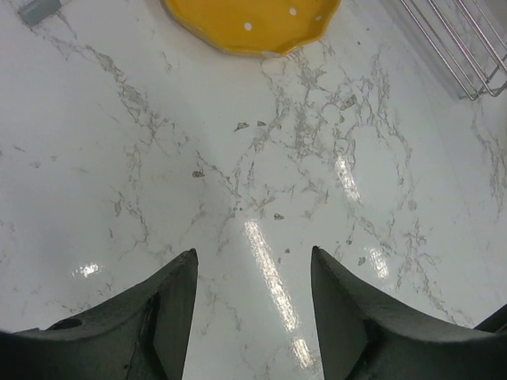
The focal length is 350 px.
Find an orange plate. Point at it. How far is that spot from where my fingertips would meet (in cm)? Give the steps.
Where the fingertips would meet: pixel (252, 257), depth ≈ 14.9 cm
Orange plate: pixel (265, 27), depth ≈ 33.1 cm
Ahead = object depth − fingertip depth = 33.1 − 14.9 = 18.2 cm
Right of the fingertips ≈ 1.1 cm
Down from the fingertips ≈ -19.6 cm
Straight-line distance = √(ahead² + right² + down²) = √(18.2² + 1.1² + (-19.6)²) = 26.8 cm
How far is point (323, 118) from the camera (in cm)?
35.8
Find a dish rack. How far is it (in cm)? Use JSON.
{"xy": [481, 37], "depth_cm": 41.1}
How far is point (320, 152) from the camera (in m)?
0.354
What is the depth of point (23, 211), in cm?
25.9
